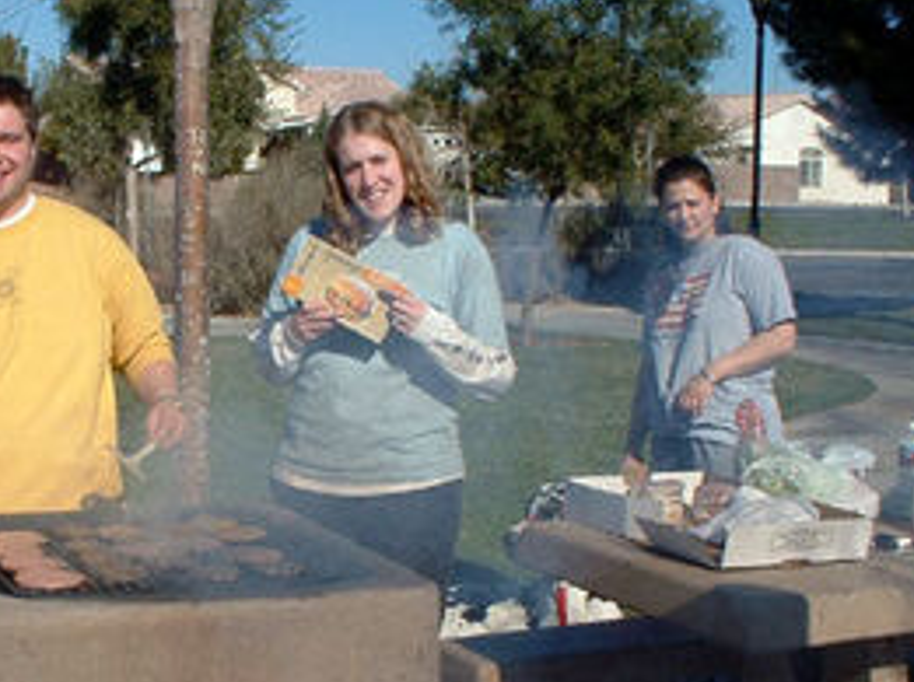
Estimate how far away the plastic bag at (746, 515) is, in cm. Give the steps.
Opposite edges: (691, 531), (808, 503)
Physical size ≈ 23.7 cm
Size in the image = √((808 − 691)² + (531 − 503)²) = 120 px
Focal length ≈ 1560 px
Distance from the camera = focal length × physical size / size in the image = 1560 × 23.7 / 120 = 308.1 cm
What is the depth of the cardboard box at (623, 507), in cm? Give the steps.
Opposite edges: (562, 501), (695, 498)
Physical size ≈ 29.4 cm
Size in the image = √((695 − 562)² + (501 − 498)²) = 133 px
Distance from the camera = focal length × physical size / size in the image = 1560 × 29.4 / 133 = 344.8 cm
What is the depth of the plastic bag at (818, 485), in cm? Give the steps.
Opposite edges: (746, 463), (879, 499)
Physical size ≈ 28.6 cm
Size in the image = √((879 − 746)² + (499 − 463)²) = 138 px
Distance from the camera = focal length × physical size / size in the image = 1560 × 28.6 / 138 = 323.3 cm
